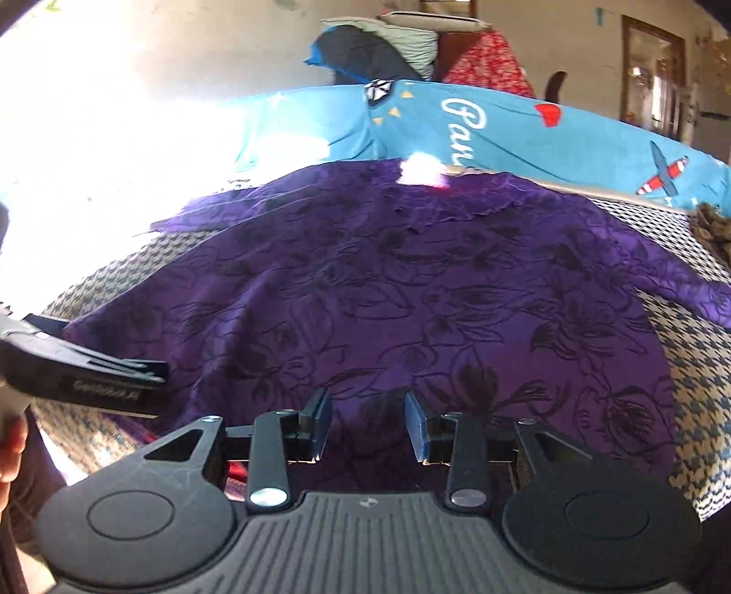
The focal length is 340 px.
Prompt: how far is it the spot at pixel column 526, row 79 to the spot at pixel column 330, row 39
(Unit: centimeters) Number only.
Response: 83.4

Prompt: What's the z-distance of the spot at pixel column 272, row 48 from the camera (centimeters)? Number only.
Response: 112.5

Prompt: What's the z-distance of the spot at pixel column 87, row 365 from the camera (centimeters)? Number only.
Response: 9.8

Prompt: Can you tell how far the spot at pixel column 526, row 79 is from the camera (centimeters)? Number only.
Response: 104.6

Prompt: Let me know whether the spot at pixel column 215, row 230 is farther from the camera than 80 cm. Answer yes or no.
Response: no

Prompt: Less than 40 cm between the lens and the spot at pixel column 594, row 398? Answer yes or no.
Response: yes

